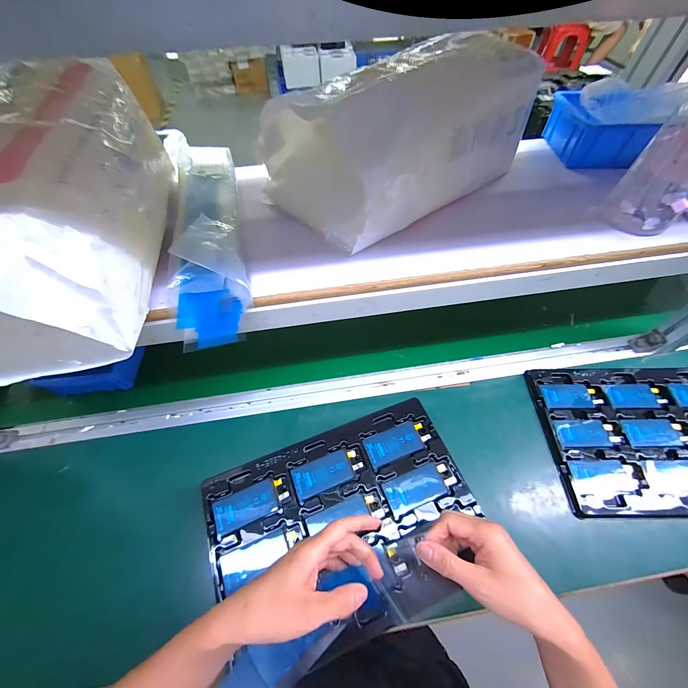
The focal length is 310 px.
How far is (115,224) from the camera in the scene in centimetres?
30.2

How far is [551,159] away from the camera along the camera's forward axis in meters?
0.497

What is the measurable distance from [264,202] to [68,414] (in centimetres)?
51.7

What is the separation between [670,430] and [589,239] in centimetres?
34.5

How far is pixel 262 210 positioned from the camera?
0.442m

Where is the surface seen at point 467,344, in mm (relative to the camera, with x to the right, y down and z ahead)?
(234, 0, 587)

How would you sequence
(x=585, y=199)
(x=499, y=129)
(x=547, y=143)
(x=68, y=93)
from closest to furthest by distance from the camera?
1. (x=68, y=93)
2. (x=499, y=129)
3. (x=585, y=199)
4. (x=547, y=143)

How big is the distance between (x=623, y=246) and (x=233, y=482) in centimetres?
58.9

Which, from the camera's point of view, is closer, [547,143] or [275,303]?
[275,303]

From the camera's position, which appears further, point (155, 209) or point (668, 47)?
point (668, 47)

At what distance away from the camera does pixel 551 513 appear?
0.433 metres

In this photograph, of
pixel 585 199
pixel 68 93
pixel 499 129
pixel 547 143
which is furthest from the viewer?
pixel 547 143

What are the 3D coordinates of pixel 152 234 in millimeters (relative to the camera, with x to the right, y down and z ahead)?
(-219, -125, 355)

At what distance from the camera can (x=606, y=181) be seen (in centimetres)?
45.9

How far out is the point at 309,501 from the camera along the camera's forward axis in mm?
409

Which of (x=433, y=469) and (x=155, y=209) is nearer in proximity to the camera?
(x=155, y=209)

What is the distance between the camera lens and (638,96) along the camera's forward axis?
442 mm

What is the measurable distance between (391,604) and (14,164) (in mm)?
564

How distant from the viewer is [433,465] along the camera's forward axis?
0.434 meters

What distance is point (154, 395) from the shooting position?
63.3cm

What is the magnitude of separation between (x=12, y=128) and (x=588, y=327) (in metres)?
0.849

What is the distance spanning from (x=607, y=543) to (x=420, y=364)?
13.77 inches

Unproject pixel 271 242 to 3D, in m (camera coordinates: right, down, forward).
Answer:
(-0.096, -0.135, 0.410)
